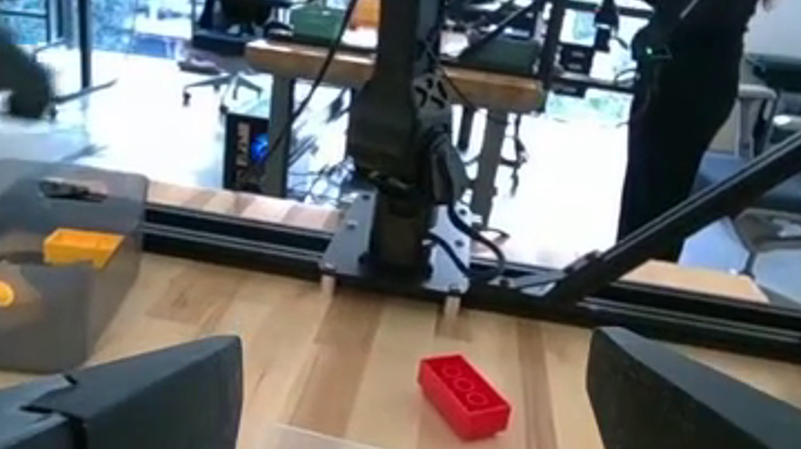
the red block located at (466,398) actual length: 68 millimeters
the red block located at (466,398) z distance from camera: 477 millimeters
